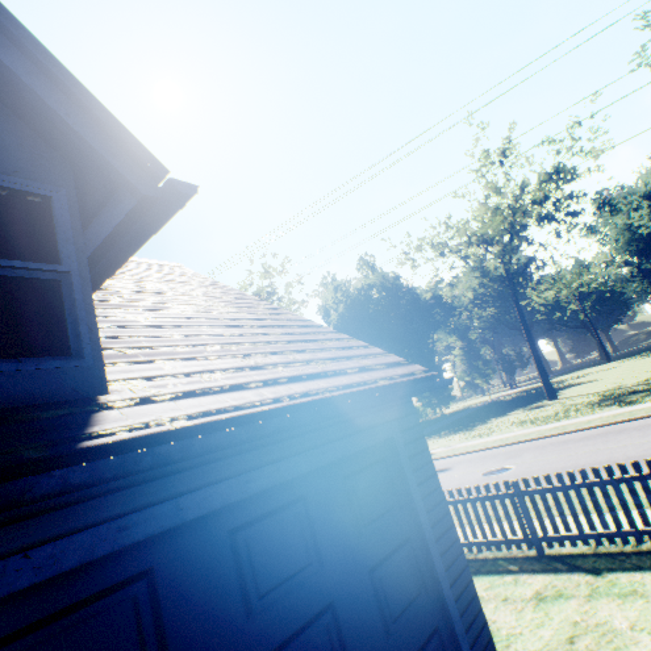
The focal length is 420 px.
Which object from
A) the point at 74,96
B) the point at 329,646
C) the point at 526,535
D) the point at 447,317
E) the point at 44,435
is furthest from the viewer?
the point at 447,317

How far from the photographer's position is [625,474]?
6798 millimetres

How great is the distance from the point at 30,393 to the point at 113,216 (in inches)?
65.6

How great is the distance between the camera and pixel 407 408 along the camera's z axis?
18.8 feet

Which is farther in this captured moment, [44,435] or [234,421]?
[234,421]

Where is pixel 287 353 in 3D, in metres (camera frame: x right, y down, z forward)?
(-0.48, 0.35, 5.28)

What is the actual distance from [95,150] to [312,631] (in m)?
4.15

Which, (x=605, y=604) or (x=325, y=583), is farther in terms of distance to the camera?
(x=605, y=604)

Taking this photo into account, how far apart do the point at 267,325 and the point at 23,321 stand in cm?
369

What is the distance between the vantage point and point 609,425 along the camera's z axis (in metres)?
17.2

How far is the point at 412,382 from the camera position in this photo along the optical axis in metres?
5.66

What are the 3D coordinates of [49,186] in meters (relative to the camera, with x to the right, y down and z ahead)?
(-2.18, -1.10, 3.32)

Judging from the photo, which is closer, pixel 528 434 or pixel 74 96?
pixel 74 96

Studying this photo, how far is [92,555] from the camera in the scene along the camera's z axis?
248 cm

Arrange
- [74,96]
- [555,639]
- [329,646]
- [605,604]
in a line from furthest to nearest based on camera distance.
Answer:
1. [605,604]
2. [555,639]
3. [329,646]
4. [74,96]

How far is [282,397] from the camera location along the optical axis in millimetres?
3842

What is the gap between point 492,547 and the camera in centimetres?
820

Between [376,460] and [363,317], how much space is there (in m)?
54.5

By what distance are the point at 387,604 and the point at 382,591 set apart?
5.2 inches

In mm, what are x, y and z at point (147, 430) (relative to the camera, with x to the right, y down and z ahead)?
(-1156, 686, 2748)

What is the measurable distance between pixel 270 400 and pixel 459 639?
364 cm

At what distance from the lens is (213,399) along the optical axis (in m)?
3.46

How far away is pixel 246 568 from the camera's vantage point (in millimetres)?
3214
